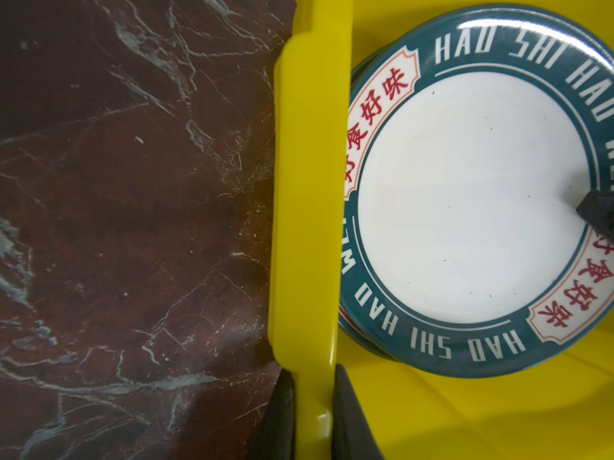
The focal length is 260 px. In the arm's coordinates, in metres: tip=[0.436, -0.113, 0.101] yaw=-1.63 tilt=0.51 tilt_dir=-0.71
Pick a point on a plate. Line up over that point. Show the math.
Plate: pixel (501, 119)
Spot straight below the gripper: (310, 378)
Gap right in the picture ~ 0.133 m
Gap up in the picture ~ 0.109 m
Picture right, in the arm's axes = (cos(yaw), sin(yaw)) = (cos(-1.63), sin(-1.63)) = (-0.059, -0.998)
Picture up, in the arm's axes = (-sin(yaw), cos(yaw)) = (0.998, -0.059)
Move = gap right * picture right + gap up * picture up = 0.133 * (-0.059, -0.998) + 0.109 * (0.998, -0.059) = (0.101, -0.139) m
Target = tip + move = (0.436, -0.113) + (0.101, -0.139) = (0.537, -0.252) m
Length of the move = sqrt(0.101**2 + (-0.139)**2) = 0.172 m
Already lined up (within 0.02 m)? 0.172 >= 0.02, so no
